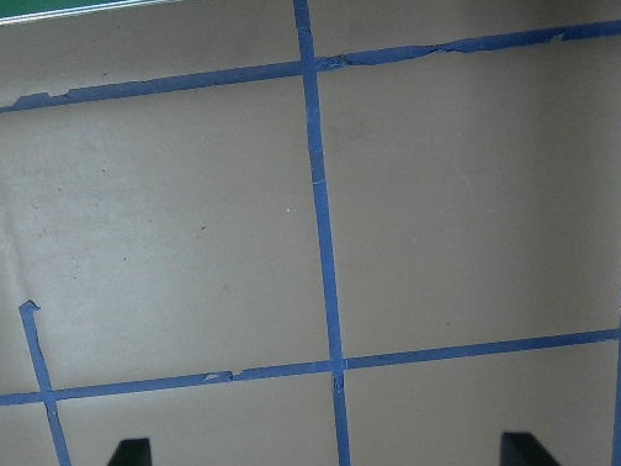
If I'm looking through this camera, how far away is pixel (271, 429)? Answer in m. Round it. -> 0.49 metres
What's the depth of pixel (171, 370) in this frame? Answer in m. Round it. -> 0.48 metres
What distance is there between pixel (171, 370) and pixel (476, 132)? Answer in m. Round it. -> 0.31 metres
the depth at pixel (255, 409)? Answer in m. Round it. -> 0.49 metres
